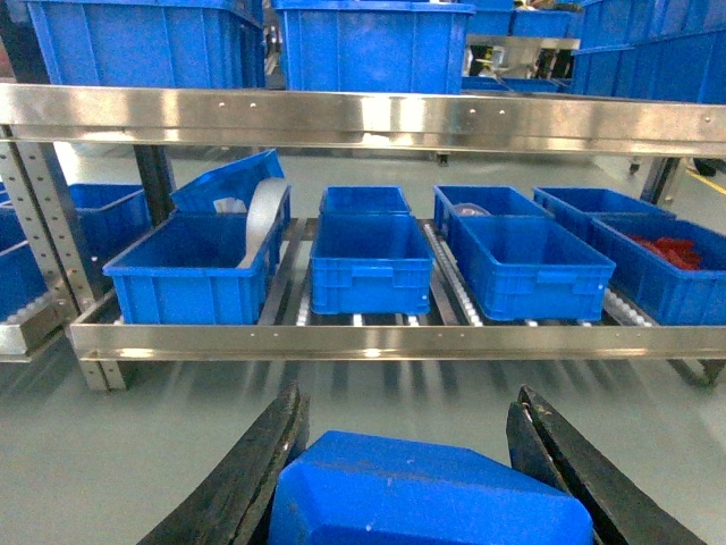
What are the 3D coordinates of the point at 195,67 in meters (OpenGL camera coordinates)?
(-0.330, 0.406, -0.852)

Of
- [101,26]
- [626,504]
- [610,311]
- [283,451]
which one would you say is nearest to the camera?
[626,504]

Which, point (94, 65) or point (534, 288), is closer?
point (94, 65)

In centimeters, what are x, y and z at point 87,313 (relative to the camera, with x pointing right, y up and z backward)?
(-72.8, -7.5, -117.0)

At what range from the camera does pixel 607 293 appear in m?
1.427

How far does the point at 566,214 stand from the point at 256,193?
44.55 inches

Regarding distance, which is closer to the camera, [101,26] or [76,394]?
[101,26]

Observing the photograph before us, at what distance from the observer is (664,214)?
162.7cm

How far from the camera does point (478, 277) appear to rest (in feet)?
4.373

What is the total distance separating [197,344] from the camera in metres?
1.152

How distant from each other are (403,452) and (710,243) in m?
1.780

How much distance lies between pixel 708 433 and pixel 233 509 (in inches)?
67.63

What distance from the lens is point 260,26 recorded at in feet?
3.365

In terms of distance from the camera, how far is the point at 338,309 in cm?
123.3

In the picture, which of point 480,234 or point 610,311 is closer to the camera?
point 610,311

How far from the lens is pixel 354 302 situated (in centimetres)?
122.6

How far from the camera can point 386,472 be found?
6.8 centimetres

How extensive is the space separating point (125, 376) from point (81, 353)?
12.44 inches

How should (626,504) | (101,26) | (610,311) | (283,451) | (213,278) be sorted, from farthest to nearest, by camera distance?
(610,311) > (213,278) > (101,26) > (283,451) > (626,504)

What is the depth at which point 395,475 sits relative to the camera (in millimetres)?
68

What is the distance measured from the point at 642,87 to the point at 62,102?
1.370 m

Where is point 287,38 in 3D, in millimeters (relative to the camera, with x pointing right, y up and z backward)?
(-148, 431, -797)

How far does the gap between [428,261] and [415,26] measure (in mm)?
539
